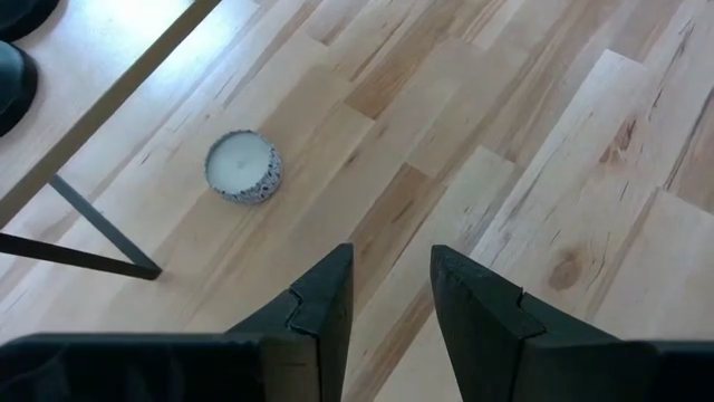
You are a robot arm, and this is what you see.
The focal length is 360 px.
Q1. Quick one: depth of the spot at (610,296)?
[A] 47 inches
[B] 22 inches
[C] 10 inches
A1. [C] 10 inches

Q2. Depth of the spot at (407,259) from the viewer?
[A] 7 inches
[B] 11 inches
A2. [B] 11 inches

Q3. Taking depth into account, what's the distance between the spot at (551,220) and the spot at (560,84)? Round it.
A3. 5 inches

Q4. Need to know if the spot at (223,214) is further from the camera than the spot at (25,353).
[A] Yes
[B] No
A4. [A] Yes

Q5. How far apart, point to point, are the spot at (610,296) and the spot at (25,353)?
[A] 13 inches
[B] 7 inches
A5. [A] 13 inches

